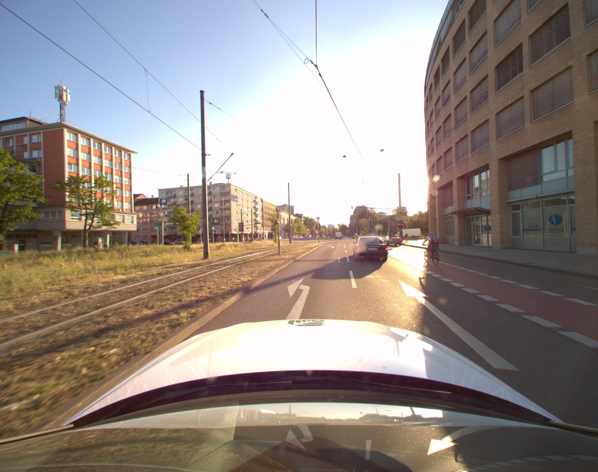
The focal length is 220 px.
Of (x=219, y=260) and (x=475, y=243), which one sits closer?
(x=219, y=260)

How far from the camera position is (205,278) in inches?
304

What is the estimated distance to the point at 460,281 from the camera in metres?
7.15

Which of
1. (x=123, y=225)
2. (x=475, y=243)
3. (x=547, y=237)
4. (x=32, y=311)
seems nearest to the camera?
(x=32, y=311)

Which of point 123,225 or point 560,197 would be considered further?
point 123,225

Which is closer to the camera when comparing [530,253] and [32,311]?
[32,311]

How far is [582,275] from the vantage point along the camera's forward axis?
7.86 metres

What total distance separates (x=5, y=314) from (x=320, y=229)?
122 feet

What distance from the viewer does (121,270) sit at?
10568mm

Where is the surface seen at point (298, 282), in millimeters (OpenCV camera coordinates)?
(-155, 1510, 7118)

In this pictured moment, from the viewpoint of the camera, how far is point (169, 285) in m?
7.24

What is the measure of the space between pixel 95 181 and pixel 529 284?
55.9 meters

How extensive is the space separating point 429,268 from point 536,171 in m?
12.5

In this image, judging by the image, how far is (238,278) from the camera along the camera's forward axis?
7549mm

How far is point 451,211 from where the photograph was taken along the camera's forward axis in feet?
82.8

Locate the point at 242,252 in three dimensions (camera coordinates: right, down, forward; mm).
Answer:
(-5732, 1651, 21048)

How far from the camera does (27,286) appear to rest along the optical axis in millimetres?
7350

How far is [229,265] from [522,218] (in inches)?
795

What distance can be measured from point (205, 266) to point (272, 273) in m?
4.79

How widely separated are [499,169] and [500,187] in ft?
4.45

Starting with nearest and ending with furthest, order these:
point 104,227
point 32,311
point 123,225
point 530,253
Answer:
point 32,311 → point 530,253 → point 104,227 → point 123,225

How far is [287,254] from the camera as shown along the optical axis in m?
16.9

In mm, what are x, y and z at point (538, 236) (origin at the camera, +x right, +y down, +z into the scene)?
(15672, 122, 14914)
